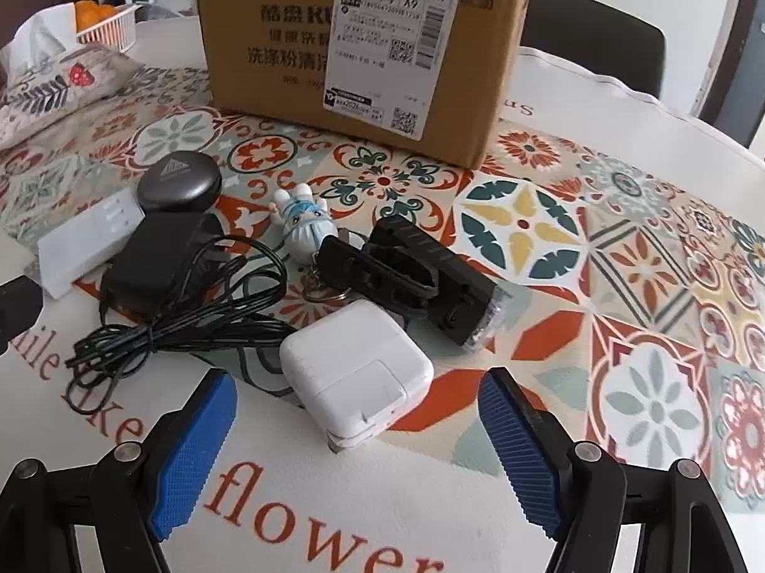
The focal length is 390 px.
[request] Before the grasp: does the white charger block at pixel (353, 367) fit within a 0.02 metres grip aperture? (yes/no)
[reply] no
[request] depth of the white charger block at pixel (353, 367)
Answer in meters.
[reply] 0.130 metres
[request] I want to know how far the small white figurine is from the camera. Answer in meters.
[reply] 0.184 metres
